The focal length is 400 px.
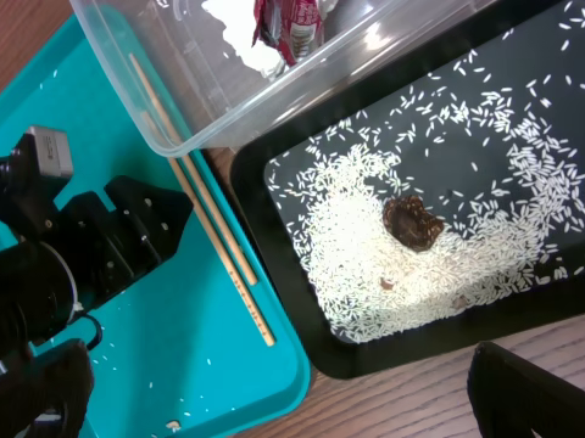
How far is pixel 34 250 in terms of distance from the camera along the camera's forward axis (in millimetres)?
227

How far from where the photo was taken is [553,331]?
0.906ft

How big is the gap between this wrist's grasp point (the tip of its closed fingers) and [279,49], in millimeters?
186

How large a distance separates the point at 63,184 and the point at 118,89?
0.266 feet

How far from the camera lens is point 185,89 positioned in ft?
1.12

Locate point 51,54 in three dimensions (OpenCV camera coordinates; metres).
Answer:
(-0.237, -0.163, 0.378)

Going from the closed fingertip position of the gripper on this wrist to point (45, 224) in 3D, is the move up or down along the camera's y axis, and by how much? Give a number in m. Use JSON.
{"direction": "up", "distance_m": 0.031}

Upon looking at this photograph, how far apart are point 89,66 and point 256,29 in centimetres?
23.8

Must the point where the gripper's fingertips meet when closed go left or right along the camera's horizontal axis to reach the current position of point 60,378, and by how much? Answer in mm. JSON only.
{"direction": "left", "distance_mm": 45}

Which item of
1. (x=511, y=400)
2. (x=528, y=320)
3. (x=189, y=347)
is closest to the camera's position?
(x=511, y=400)

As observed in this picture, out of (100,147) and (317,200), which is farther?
(100,147)

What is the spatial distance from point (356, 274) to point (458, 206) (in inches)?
3.56

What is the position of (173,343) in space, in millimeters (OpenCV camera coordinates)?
(-115, 121, 379)

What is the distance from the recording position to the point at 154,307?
0.38 metres

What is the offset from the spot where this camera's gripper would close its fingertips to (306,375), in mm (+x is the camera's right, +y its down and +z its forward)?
(15, 94, 231)

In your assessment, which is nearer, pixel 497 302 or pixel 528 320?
pixel 528 320

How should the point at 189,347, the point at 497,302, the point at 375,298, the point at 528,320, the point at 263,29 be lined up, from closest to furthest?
the point at 263,29 → the point at 528,320 → the point at 497,302 → the point at 375,298 → the point at 189,347

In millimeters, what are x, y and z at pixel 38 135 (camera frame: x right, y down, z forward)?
(-172, -57, 260)

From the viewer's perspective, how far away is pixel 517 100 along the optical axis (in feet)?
0.87

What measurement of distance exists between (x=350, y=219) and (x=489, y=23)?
16.0 cm

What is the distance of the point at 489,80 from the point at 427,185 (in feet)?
0.26

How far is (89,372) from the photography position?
95mm

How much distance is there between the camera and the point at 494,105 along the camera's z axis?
0.27 metres

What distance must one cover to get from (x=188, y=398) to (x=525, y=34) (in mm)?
406

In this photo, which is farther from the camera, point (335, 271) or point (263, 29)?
point (335, 271)

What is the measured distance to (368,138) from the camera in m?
0.30

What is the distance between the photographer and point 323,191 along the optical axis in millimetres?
316
